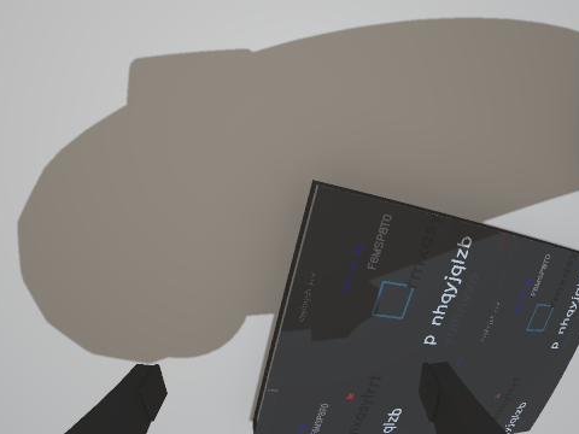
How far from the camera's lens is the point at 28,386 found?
16.8 cm

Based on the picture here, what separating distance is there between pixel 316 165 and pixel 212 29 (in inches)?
2.88

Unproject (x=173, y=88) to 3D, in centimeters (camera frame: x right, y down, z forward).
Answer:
(-4.9, -5.3, 14.1)

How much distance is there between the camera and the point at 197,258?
0.16 metres

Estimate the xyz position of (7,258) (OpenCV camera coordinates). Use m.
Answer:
(-0.146, 0.021, 0.150)

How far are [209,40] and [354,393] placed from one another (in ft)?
0.57

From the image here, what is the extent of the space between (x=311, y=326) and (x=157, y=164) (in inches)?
3.74

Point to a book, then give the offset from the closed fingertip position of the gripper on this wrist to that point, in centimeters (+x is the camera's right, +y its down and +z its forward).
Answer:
(415,311), offset (5.8, -0.9, 5.1)

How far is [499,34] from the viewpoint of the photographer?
14.4 cm

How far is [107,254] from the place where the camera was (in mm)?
154

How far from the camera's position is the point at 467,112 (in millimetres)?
153

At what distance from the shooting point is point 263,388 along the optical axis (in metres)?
0.18

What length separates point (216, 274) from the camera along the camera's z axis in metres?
0.16

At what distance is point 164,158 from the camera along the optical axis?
0.15 metres

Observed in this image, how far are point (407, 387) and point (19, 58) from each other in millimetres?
250
